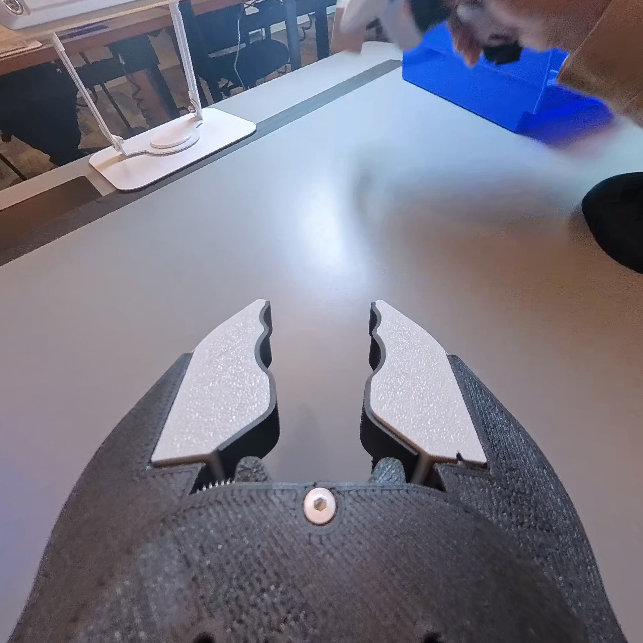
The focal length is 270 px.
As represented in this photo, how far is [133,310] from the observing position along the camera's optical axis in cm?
24.0

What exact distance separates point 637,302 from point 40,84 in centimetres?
204.4

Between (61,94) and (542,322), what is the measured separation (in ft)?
6.824

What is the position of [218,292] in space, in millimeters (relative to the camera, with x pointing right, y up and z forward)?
(-92, 26, 242)

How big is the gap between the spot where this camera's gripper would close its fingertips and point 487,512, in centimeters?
10.8

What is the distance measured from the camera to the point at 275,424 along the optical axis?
3.03 inches

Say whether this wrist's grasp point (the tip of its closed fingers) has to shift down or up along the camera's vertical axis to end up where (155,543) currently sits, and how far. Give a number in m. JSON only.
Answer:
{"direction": "down", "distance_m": 0.046}

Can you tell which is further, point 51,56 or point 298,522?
point 51,56

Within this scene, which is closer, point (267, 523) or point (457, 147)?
point (267, 523)

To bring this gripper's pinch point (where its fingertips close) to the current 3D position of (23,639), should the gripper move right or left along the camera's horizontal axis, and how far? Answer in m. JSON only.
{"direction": "left", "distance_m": 0.042}

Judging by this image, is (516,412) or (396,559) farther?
(516,412)

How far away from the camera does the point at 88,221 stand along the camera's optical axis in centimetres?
32.5

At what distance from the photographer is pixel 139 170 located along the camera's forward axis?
0.377 m

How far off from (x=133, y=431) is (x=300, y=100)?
0.582m

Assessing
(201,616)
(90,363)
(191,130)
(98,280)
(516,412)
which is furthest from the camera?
(191,130)

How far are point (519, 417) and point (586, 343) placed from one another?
7.8 cm

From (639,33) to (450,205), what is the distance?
0.144 m

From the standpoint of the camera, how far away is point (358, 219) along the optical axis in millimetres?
279

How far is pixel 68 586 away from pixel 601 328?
0.279 m

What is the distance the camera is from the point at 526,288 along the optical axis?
0.697ft

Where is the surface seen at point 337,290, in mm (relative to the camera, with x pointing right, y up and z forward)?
(14, 27, 230)

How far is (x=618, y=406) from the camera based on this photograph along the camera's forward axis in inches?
6.28

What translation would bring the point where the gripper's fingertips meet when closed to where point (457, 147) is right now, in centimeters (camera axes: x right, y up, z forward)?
(17.0, 20.9, 19.3)

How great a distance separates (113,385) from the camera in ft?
0.658

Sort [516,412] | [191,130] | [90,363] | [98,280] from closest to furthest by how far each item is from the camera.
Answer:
[516,412], [90,363], [98,280], [191,130]

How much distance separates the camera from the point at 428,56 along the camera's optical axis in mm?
401

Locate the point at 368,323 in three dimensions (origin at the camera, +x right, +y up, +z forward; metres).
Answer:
(0.037, -0.001, 0.209)
